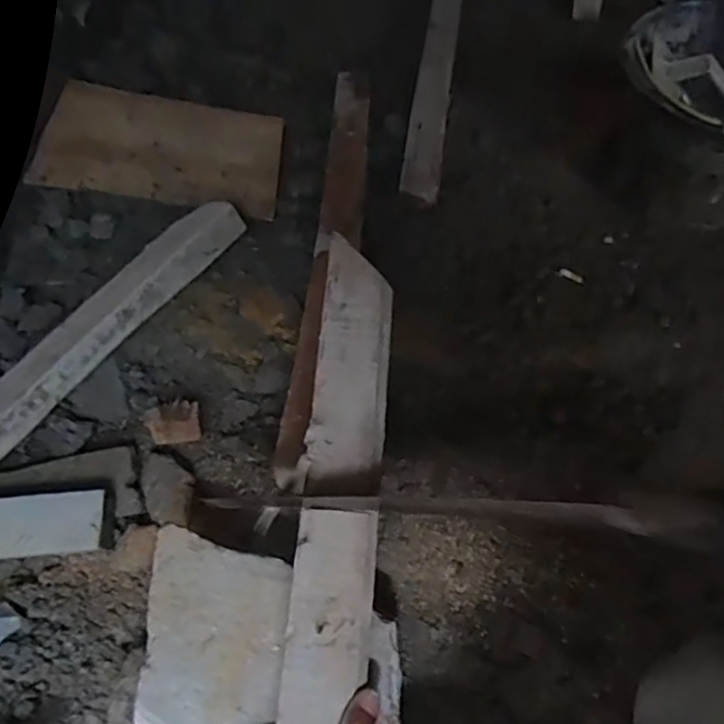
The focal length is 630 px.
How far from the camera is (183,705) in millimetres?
472

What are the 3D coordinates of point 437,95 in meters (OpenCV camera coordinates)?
(0.117, -0.413, 0.979)

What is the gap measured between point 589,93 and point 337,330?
2.336ft

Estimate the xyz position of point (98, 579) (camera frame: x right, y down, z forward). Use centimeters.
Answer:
(-25.5, 21.0, 61.1)

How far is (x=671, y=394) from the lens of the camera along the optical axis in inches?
28.19

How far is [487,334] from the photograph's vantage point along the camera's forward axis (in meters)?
0.76

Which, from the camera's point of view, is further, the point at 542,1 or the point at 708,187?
the point at 542,1

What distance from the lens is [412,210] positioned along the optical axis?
85.3 centimetres

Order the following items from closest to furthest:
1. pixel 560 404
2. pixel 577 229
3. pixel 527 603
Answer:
1. pixel 527 603
2. pixel 560 404
3. pixel 577 229

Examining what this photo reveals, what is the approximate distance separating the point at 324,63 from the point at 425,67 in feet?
1.15

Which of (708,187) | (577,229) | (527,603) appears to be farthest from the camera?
(577,229)

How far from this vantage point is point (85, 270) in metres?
0.77

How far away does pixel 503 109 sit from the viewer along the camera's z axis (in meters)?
0.98

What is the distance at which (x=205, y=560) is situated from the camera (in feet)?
1.70

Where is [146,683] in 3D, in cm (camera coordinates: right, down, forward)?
(-16.3, 24.2, 47.6)

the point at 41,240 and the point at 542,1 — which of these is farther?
the point at 542,1

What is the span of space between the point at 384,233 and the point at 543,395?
0.952ft

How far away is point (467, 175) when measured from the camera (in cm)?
92.6

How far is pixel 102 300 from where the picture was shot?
0.71m

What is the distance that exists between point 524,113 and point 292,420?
2.158 feet

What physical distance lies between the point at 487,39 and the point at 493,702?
99.8 centimetres

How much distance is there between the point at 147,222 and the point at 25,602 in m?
0.46

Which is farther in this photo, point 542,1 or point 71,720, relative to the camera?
point 542,1
